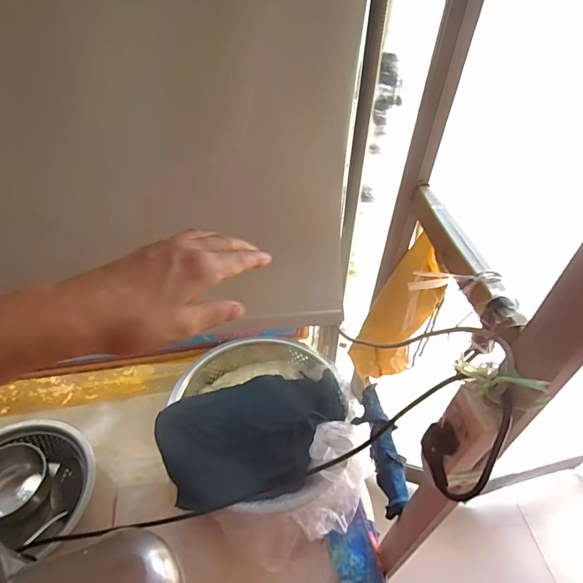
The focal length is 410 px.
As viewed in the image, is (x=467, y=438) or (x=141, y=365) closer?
(x=467, y=438)

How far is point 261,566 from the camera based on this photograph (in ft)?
2.563

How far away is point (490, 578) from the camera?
1.225 m

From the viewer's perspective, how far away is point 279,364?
104.9 cm

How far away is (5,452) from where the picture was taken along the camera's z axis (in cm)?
85.8

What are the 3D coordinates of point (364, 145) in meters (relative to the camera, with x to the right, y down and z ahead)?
(0.115, -0.230, 0.647)

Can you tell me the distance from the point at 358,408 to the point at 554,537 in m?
1.016

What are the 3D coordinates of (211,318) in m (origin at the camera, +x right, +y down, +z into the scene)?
(-0.058, 0.020, 0.300)

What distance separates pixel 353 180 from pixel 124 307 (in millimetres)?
531

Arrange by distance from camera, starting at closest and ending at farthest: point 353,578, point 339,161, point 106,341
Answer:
point 106,341 < point 339,161 < point 353,578

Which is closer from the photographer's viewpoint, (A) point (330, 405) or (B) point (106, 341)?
(B) point (106, 341)

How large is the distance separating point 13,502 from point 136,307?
86.3 centimetres

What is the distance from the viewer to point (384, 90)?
59.6 cm

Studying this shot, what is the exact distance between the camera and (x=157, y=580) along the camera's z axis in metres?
0.428

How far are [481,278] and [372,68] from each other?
13.59 inches

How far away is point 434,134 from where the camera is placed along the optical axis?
516 mm

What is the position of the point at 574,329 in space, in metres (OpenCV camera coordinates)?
(0.215, 0.029, 0.313)

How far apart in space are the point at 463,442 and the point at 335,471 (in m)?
0.420

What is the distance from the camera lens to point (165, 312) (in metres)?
0.258

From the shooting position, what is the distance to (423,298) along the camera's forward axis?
68.1cm

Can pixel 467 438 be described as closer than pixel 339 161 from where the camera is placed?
Yes

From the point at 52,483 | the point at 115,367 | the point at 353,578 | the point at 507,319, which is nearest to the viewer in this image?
the point at 507,319

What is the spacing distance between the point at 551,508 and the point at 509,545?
0.257m
